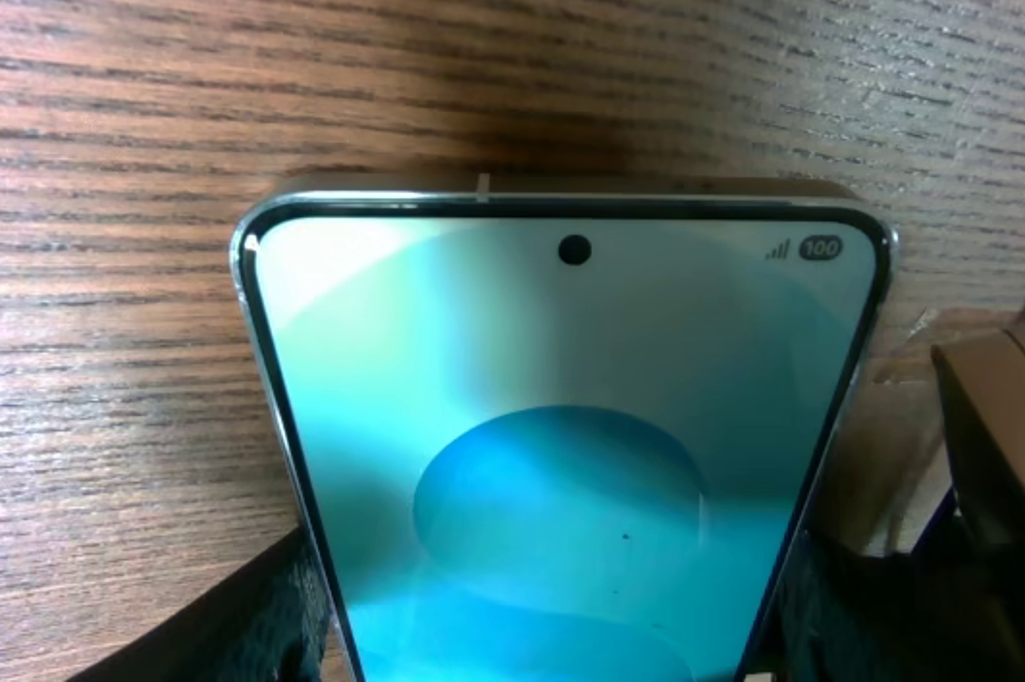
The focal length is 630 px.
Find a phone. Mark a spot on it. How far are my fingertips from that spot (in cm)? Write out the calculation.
Where the fingertips would meet: pixel (555, 557), depth ~ 9.5 cm
Phone: pixel (557, 351), depth ~ 7.1 cm
Ahead = object depth - fingertip depth = 7.1 - 9.5 = -2.4 cm
Right of the fingertips ~ 0.1 cm
Down from the fingertips ~ -3.2 cm
Distance = sqrt(ahead**2 + right**2 + down**2) = sqrt((-2.4)**2 + 0.1**2 + (-3.2)**2) = 4.0 cm
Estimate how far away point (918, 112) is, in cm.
9.1
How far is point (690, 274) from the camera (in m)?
0.067
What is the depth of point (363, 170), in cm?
7.0
